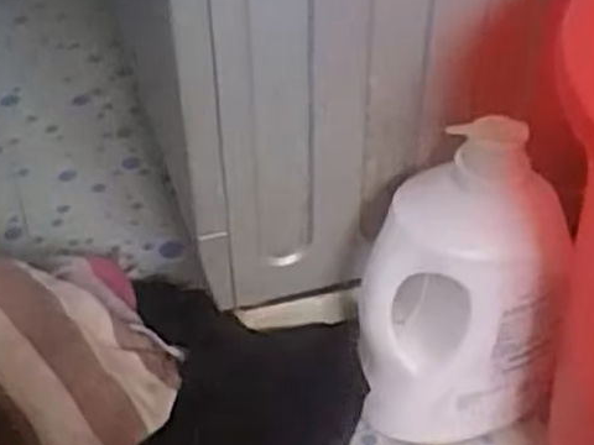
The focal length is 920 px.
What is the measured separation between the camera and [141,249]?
3.785 ft

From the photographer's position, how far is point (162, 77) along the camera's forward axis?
1430mm

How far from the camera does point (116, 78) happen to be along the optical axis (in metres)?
1.410

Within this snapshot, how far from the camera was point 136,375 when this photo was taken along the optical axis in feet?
2.882

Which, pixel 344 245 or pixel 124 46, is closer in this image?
pixel 344 245

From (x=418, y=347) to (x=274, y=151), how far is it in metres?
0.225

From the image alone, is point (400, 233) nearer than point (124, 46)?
Yes

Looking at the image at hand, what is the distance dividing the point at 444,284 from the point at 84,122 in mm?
732

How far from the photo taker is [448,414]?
0.899 meters

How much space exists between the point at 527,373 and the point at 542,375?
0.019 meters

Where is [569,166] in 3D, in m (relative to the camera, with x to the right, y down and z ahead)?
(0.235, -0.049, 0.826)

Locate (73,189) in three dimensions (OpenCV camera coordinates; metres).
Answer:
(-0.309, -0.045, 1.244)

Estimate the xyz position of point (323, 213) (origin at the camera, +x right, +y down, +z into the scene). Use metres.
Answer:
(0.024, -0.009, 0.869)

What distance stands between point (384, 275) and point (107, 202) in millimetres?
523

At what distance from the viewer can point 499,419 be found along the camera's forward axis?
917 millimetres

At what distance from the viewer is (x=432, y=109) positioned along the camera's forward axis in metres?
0.815

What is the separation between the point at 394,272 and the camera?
0.806 meters

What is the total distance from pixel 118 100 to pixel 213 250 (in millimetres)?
613

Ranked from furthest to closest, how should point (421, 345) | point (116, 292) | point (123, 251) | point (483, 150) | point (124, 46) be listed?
point (124, 46), point (123, 251), point (116, 292), point (421, 345), point (483, 150)

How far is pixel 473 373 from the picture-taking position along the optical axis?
2.839 feet

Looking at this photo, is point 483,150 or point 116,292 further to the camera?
point 116,292

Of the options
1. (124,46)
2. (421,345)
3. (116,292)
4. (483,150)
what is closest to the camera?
(483,150)

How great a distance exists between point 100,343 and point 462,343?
0.344m
